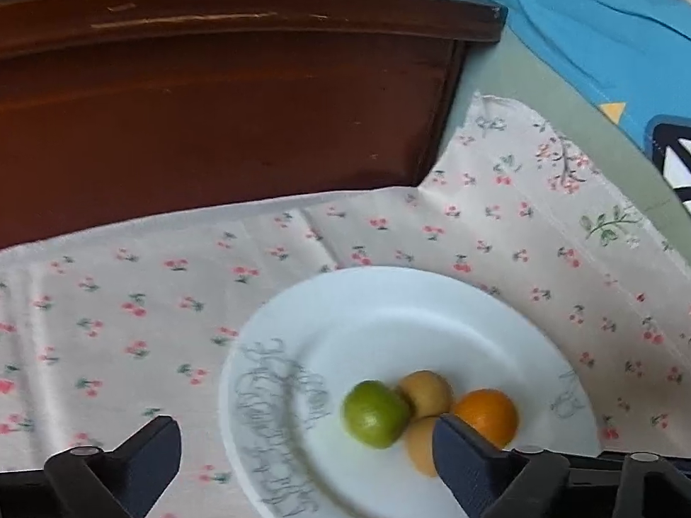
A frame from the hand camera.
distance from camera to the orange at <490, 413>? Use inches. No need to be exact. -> Seen from the camera, the orange at <490, 413> lies at a depth of 9 inches.
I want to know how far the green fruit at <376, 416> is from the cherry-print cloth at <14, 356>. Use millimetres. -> Measured point to point, the green fruit at <376, 416> and the cherry-print cloth at <14, 356> are 192 millimetres apart.
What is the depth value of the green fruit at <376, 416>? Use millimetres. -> In this image, the depth of the green fruit at <376, 416> is roughly 235 millimetres.
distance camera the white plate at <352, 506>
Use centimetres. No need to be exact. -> The white plate at <352, 506> appears at a camera distance of 22 centimetres.
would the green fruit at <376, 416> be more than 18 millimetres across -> yes
